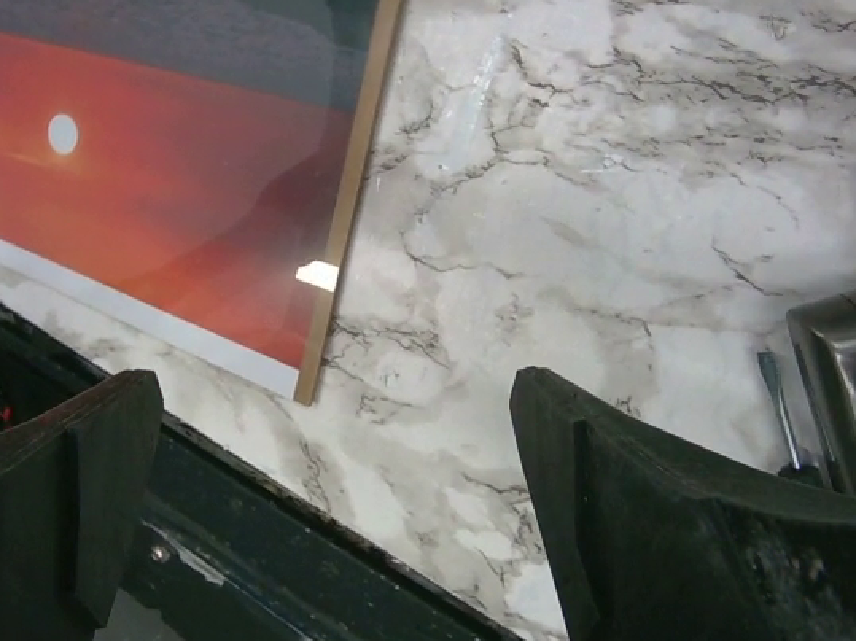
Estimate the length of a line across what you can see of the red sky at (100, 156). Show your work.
Actual size ≈ 13.1 cm
Opposite edges: (74, 269), (123, 62)
Size in pixels = √((123 - 74)² + (269 - 62)²) = 213 px
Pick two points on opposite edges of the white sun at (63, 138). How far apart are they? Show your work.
Actual size ≈ 2.5 cm
Opposite edges: (63, 113), (63, 155)
Size in pixels = 155 - 113 = 42 px
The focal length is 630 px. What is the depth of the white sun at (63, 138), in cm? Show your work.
Depth = focal length · actual size / size in pixels = 630 · 2.5 / 42 = 37.5 cm
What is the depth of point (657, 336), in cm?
24.7
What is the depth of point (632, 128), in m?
0.241
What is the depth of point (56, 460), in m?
0.098
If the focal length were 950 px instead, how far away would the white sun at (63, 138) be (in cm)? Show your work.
Depth = focal length · actual size / size in pixels = 950 · 2.5 / 42 = 56.5 cm
